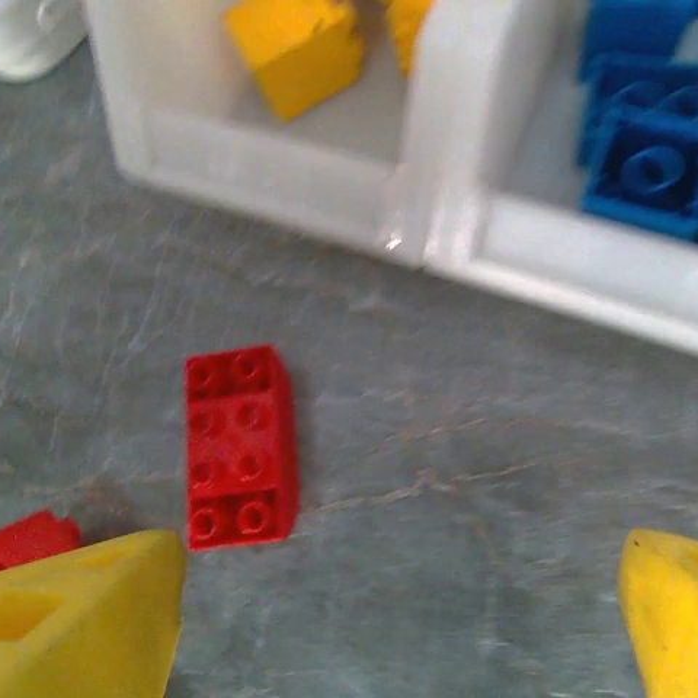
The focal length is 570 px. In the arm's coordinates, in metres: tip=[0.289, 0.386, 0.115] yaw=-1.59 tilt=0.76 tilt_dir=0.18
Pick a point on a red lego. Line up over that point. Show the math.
Red lego: at (242, 479)
Where the gripper would land: (457, 537)
Gap right in the image ≈ -0.066 m
Gap up in the image ≈ 0.018 m
Image right, in the arm's axes = (cos(yaw), sin(yaw)) = (cos(-1.59), sin(-1.59)) = (-0.019, -1.000)
Image up, in the arm's axes = (-sin(yaw), cos(yaw)) = (1.000, -0.019)
Move = gap right * image right + gap up * image up = -0.066 * (-0.019, -1.000) + 0.018 * (1.000, -0.019) = (0.019, 0.066) m
Target = tip + move = (0.289, 0.386) + (0.019, 0.066) = (0.308, 0.452) m
Length of the move = sqrt(0.019^2 + 0.066^2) = 0.069 m
Lined up before moving (within 0.02 m)? 0.069 >= 0.02, so no
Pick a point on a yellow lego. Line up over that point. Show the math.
Yellow lego: at (300, 47)
Where the gripper would land: (457, 537)
Gap right in the image ≈ -0.049 m
Gap up in the image ≈ 0.170 m
Image right, in the arm's axes = (cos(yaw), sin(yaw)) = (cos(-1.59), sin(-1.59)) = (-0.019, -1.000)
Image up, in the arm's axes = (-sin(yaw), cos(yaw)) = (1.000, -0.019)
Move = gap right * image right + gap up * image up = -0.049 * (-0.019, -1.000) + 0.170 * (1.000, -0.019) = (0.171, 0.046) m
Target = tip + move = (0.289, 0.386) + (0.171, 0.046) = (0.460, 0.432) m
Length of the move = sqrt(0.171^2 + 0.046^2) = 0.177 m
Lined up before moving (within 0.02 m)? 0.177 >= 0.02, so no
